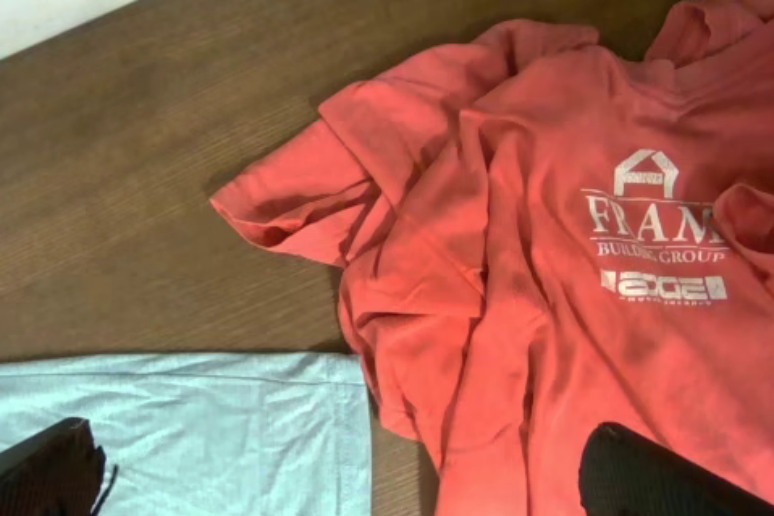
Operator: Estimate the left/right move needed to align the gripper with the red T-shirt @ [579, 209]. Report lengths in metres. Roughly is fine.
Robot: 0.14 meters right
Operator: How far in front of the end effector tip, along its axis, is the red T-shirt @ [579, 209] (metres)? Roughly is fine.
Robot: ~0.22 meters
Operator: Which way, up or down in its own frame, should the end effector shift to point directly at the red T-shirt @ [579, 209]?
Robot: down
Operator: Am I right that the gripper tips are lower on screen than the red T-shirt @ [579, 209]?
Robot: yes
